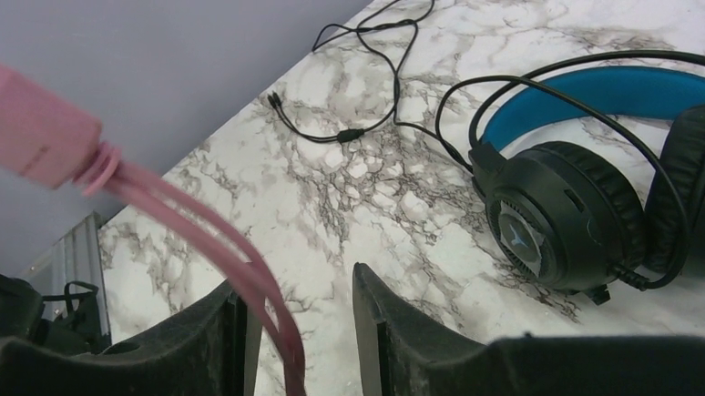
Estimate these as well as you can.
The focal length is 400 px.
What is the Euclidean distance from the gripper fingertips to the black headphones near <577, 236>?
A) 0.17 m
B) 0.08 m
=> A
